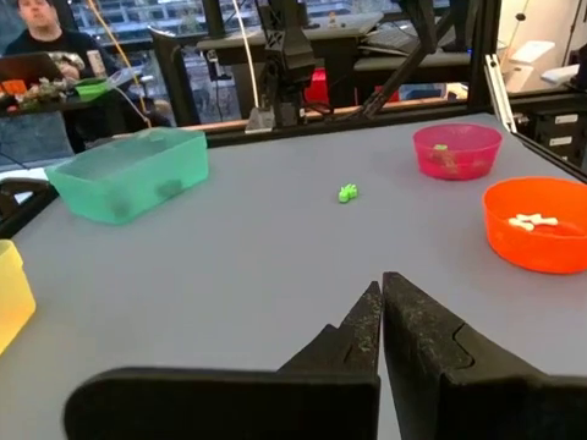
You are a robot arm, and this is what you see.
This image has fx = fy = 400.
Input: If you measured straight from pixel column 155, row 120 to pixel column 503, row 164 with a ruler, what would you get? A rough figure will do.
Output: I'd say 92in.
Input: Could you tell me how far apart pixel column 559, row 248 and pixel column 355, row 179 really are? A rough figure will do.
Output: Looks like 11in.
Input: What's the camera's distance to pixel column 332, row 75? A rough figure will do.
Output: Looks like 41in.
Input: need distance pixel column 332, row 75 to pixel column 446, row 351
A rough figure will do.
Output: The distance is about 42in.
